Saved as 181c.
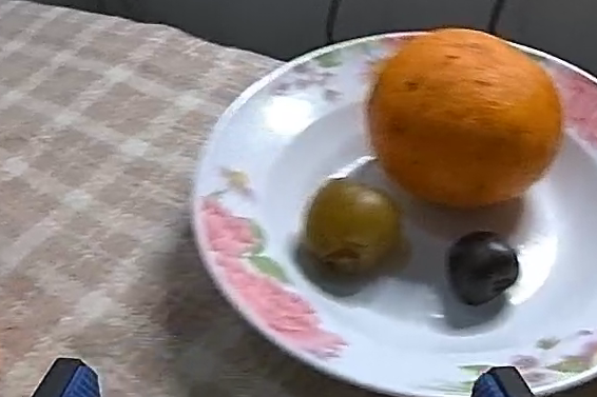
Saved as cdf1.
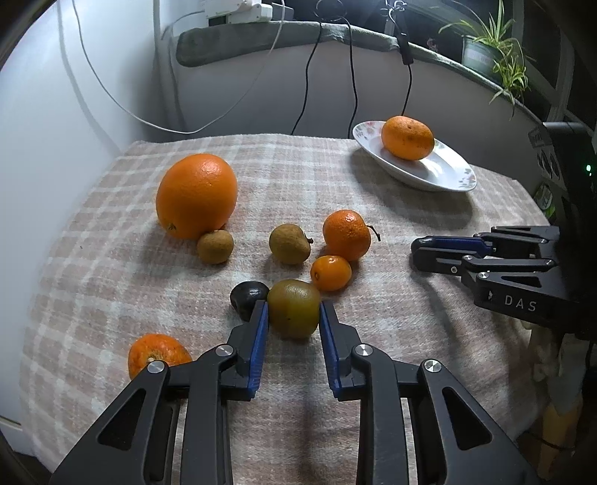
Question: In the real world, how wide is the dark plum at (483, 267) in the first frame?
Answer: 24 mm or so.

